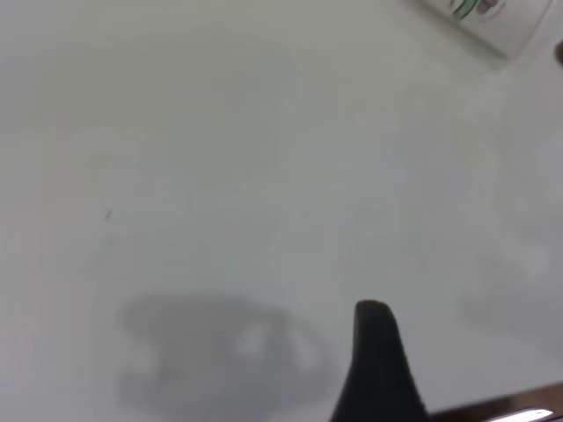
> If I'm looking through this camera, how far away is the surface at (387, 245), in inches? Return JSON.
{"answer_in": 18}
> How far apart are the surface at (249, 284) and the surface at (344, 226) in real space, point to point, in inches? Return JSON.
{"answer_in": 4}
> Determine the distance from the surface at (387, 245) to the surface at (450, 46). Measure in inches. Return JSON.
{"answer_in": 8}
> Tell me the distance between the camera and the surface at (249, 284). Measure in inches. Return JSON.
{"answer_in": 18}
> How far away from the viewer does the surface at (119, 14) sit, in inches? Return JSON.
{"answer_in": 19}
